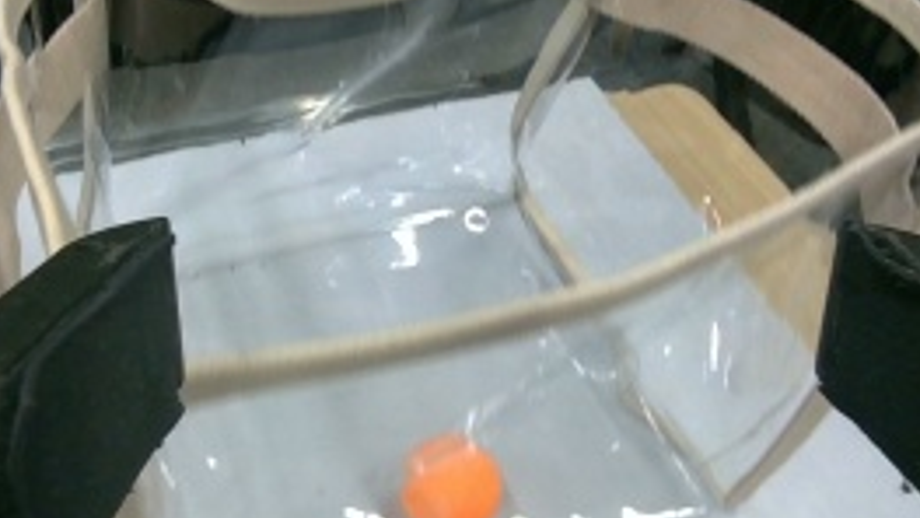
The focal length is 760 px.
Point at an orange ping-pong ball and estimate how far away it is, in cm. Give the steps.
Position in the image: (456, 481)
Endpoints: (404, 488), (501, 488)
Apparent size = 501 − 404 = 97 px
Real size ≈ 4.1 cm
Distance from the camera = focal length × real size ÷ apparent size = 760 × 4.1 ÷ 97 = 32.1 cm
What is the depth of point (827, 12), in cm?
28.5
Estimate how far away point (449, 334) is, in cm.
12.8
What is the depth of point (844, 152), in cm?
28.5
